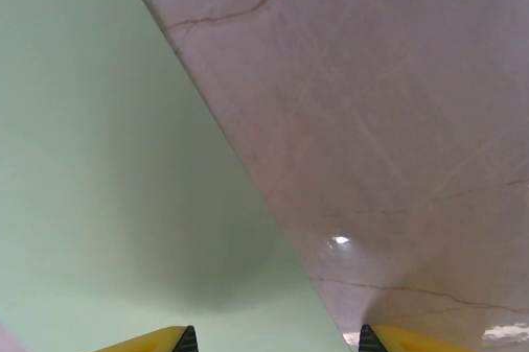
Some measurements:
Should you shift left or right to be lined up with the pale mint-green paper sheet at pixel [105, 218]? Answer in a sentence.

Horizontally, the pale mint-green paper sheet at pixel [105, 218] is offset from the gripper to the left.

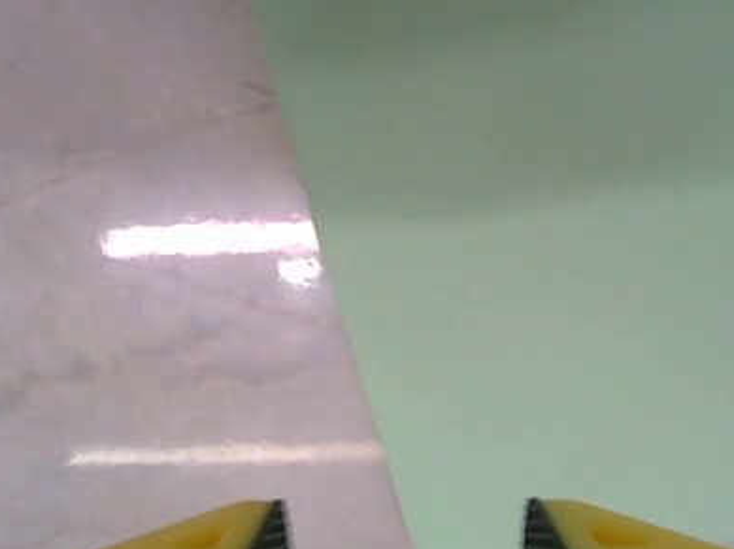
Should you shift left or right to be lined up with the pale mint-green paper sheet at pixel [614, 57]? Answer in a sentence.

Horizontally, the pale mint-green paper sheet at pixel [614, 57] is offset from the gripper to the right.

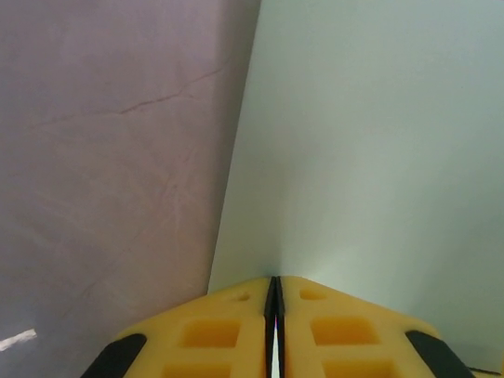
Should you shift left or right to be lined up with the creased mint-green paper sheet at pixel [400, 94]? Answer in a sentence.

Horizontally, the creased mint-green paper sheet at pixel [400, 94] is offset from the gripper to the right.

